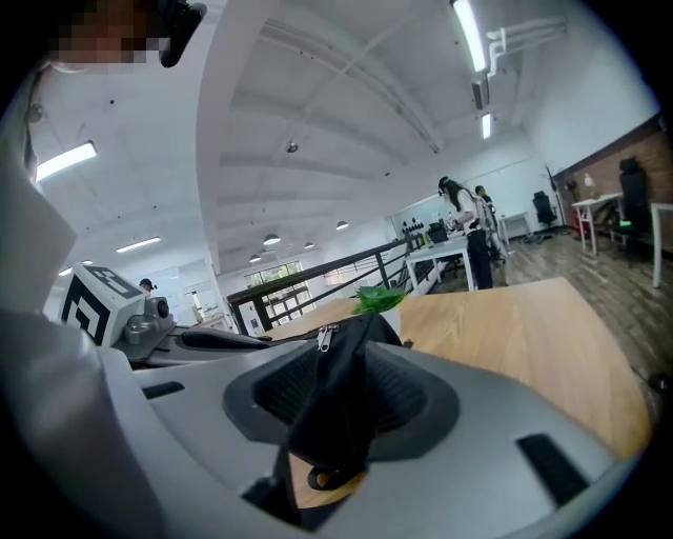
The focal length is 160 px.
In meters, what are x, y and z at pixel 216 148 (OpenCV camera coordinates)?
(-0.952, -0.907, 0.880)

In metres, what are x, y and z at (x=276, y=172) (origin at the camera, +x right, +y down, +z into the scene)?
(-1.597, -2.389, 3.563)

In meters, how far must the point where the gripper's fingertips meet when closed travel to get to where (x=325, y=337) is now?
0.063

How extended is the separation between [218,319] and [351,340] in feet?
8.752

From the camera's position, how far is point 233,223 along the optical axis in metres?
4.707

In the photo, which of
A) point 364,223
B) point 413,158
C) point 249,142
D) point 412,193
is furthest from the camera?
point 364,223

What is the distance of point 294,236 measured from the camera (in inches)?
264.38

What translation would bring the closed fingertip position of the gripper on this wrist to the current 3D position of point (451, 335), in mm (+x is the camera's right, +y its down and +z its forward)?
(285, 118, 215)

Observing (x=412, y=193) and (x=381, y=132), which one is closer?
(x=381, y=132)

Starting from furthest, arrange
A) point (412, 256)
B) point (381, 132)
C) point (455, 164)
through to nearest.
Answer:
point (455, 164), point (381, 132), point (412, 256)

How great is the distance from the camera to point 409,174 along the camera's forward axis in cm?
513.6

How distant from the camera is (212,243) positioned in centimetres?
275.2

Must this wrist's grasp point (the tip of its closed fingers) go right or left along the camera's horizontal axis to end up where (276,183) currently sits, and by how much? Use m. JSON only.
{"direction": "left", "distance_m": 1.760}

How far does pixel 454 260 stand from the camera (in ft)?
9.143

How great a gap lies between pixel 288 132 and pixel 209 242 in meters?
2.678

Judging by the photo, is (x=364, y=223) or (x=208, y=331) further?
(x=364, y=223)

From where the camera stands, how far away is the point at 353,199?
6.607m

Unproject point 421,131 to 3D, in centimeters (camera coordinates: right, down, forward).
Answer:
(200.4, -325.9, 289.2)

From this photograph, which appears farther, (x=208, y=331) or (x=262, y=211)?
(x=262, y=211)

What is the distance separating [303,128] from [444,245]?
3285 millimetres

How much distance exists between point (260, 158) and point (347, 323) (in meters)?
4.050

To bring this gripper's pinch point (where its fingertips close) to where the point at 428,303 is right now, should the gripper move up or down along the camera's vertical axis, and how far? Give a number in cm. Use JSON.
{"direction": "down", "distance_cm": 9.1}

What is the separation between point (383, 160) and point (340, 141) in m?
1.922

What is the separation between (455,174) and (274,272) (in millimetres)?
7617

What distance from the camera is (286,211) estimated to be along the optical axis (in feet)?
18.356

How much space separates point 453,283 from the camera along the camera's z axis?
233.5 cm

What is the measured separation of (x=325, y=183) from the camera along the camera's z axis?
16.330 feet
